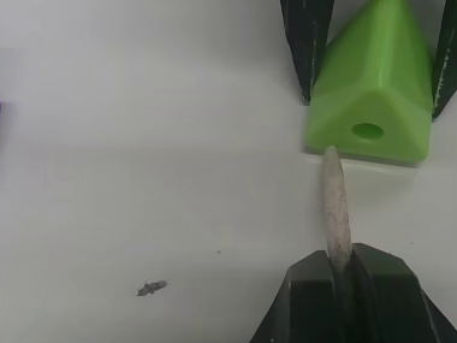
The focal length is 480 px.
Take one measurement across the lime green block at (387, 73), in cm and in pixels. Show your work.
Actual span ≈ 2.8 cm
Edges: (322, 66), (431, 79)
Apparent span = √((431 − 322)² + (79 − 66)²) = 110 px
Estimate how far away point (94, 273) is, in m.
0.117
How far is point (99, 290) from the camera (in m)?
0.115
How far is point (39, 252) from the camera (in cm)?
12.0
